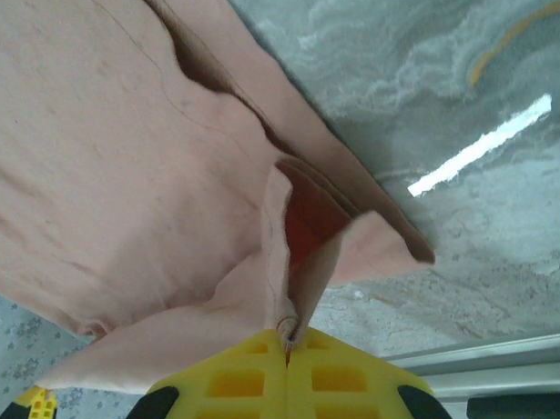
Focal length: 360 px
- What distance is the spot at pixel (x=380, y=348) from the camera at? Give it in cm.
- 22.2 cm.
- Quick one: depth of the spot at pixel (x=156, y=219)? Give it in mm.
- 234 mm or so.
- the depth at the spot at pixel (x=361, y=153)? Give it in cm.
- Its depth is about 13.0 cm.
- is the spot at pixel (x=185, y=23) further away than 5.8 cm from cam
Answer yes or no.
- Yes.
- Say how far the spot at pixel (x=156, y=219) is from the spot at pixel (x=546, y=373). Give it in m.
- ~0.232 m
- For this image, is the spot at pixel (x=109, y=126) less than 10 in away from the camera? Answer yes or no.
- Yes.
